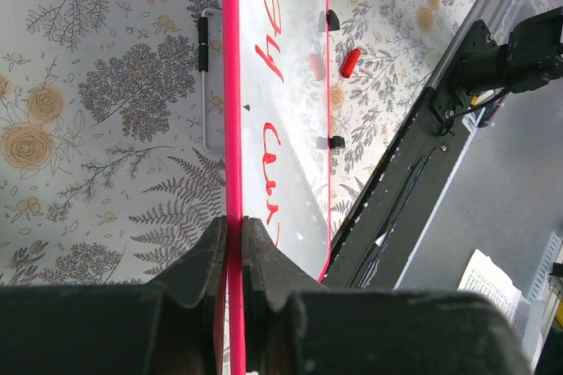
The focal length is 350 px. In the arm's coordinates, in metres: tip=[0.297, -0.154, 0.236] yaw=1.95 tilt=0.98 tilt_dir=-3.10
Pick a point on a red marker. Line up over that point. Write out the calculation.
Red marker: pixel (350, 63)
Where the gripper would land: (143, 205)
Offset right in the picture ≈ 0.260 m
Offset up in the picture ≈ 0.184 m
Picture right, in the arm's axes = (cos(yaw), sin(yaw)) = (cos(1.95), sin(1.95)) = (-0.370, 0.929)
Picture up, in the arm's axes = (-sin(yaw), cos(yaw)) = (-0.929, -0.370)
Move = offset right × picture right + offset up × picture up = 0.260 × (-0.370, 0.929) + 0.184 × (-0.929, -0.370) = (-0.267, 0.173) m
Target = tip + move = (0.297, -0.154) + (-0.267, 0.173) = (0.030, 0.019) m
Length of the move = √((-0.267)² + 0.173²) = 0.318 m
Lined up to begin with (within 0.02 m)? 0.318 ≥ 0.02, so no
